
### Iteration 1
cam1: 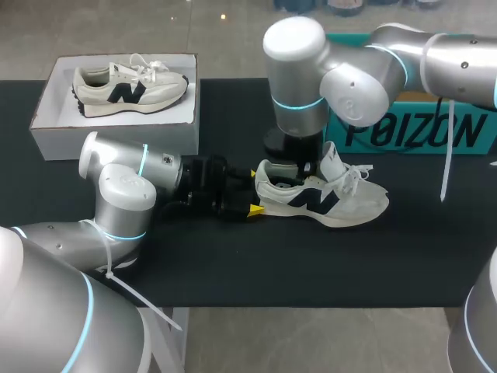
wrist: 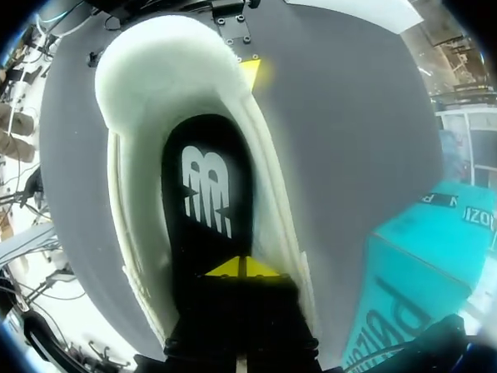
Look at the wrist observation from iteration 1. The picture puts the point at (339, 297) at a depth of 17.8 cm.
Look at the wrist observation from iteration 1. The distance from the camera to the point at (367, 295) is 16.7 cm.

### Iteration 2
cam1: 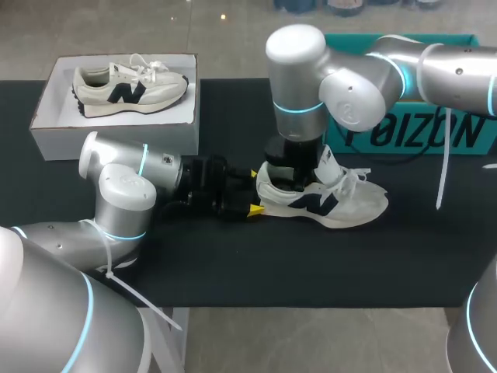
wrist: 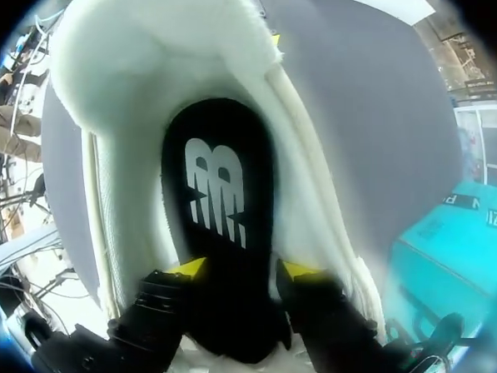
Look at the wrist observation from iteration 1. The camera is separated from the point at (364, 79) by 15.1 cm.
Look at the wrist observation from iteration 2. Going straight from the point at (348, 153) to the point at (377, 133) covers 4.2 cm.
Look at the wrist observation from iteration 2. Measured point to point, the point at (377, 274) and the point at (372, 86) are 20.0 cm apart.
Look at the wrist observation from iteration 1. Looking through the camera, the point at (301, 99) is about 14.5 cm away.
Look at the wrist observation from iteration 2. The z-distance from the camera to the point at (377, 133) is 12.3 cm.
